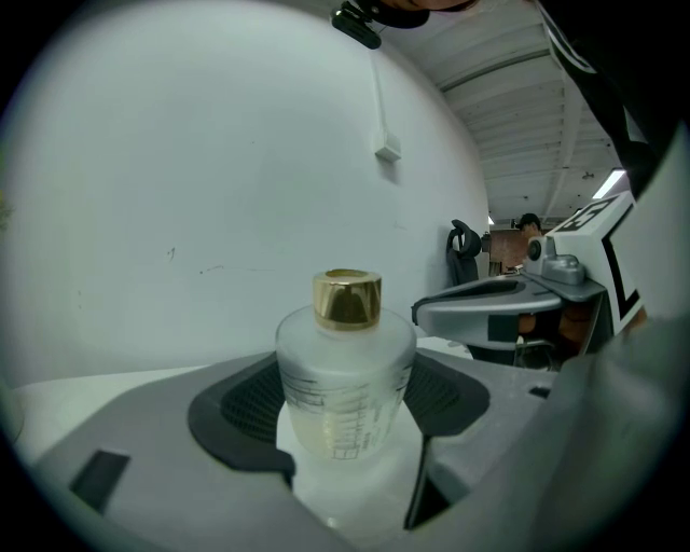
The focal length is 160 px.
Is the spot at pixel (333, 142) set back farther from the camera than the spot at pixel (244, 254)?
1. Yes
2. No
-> 1
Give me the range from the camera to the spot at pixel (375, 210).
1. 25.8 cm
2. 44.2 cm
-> 2
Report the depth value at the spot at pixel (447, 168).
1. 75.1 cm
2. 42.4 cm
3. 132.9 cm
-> 1
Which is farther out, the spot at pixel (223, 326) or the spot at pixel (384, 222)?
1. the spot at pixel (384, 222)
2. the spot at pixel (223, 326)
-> 1
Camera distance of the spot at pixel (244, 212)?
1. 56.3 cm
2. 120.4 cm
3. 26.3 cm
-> 3
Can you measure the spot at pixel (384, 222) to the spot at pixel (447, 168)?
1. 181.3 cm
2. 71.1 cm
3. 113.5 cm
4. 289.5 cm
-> 2
